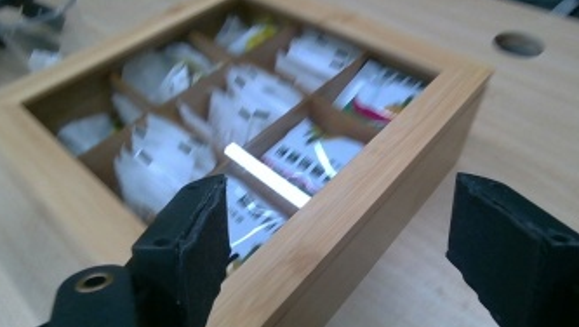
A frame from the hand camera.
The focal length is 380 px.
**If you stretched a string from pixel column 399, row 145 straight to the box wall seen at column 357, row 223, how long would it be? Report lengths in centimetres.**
5

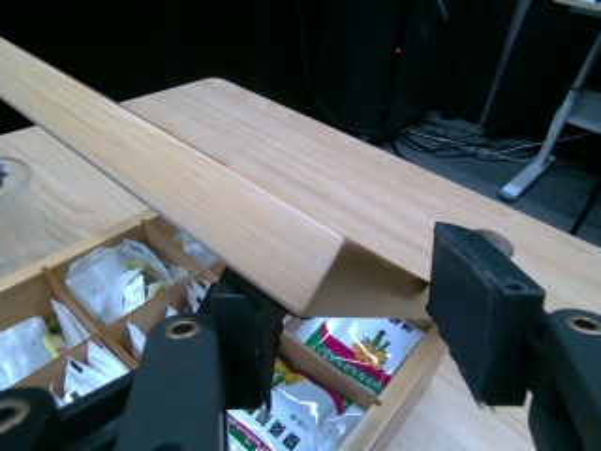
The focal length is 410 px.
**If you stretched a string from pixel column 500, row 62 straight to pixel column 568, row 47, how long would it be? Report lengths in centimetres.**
29

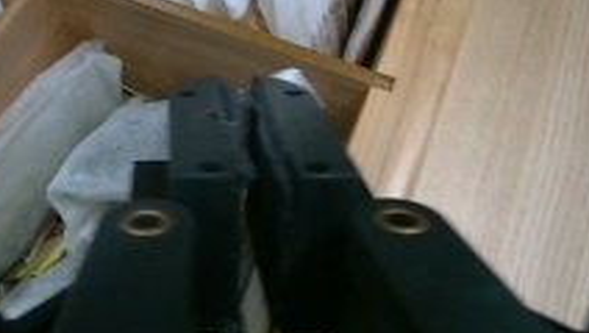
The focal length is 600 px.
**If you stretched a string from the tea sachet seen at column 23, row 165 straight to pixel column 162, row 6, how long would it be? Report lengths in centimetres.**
4

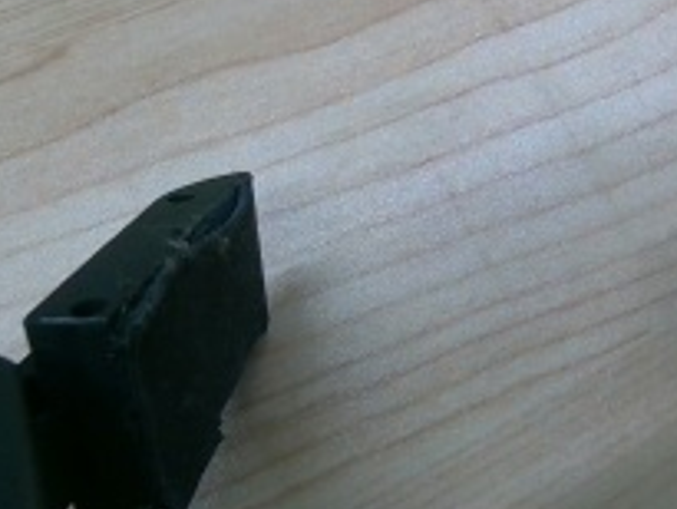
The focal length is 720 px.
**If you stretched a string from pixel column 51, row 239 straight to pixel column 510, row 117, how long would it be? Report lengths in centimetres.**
7

